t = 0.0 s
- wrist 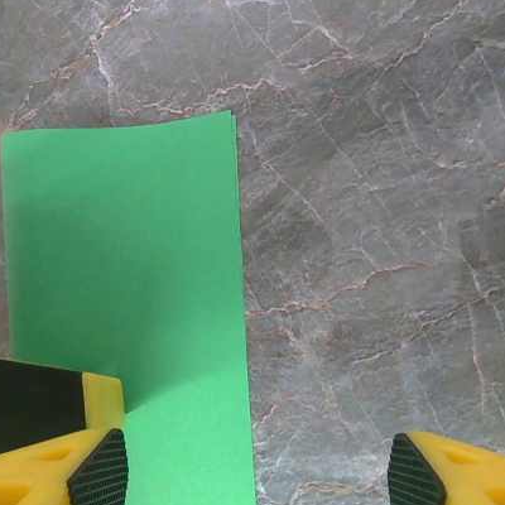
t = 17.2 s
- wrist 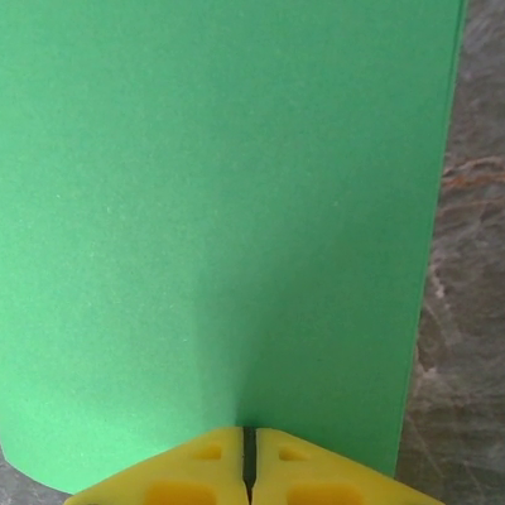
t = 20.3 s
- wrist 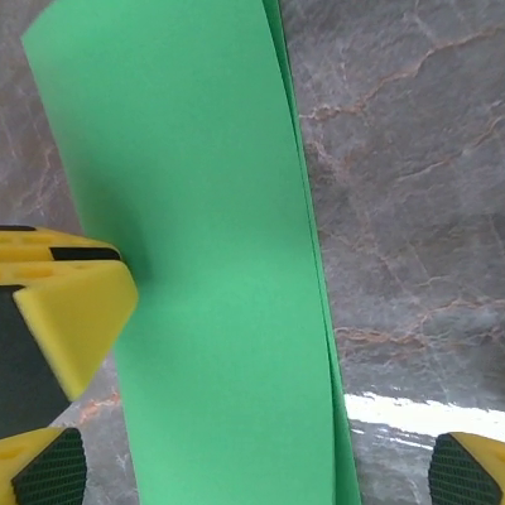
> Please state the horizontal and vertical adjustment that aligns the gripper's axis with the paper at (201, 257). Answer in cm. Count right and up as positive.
-1.7, 1.0
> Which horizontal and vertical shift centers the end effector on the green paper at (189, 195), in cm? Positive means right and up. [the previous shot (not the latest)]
-1.1, 4.9
